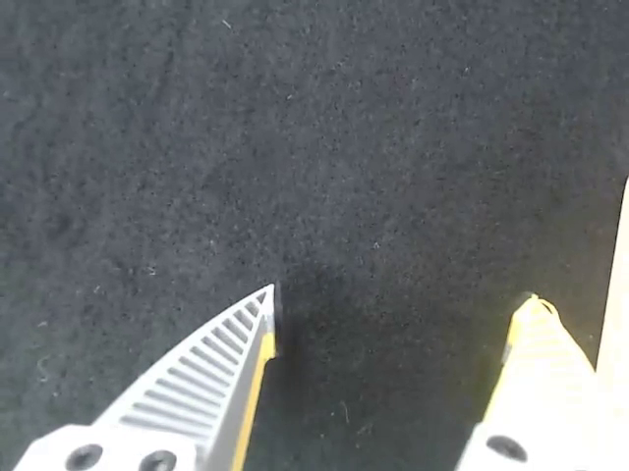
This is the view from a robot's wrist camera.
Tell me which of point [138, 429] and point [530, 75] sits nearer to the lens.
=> point [138, 429]
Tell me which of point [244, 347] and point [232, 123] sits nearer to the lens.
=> point [244, 347]
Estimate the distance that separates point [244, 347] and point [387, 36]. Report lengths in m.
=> 0.112 m
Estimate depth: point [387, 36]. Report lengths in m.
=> 0.150 m
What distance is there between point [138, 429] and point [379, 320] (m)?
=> 0.081 m
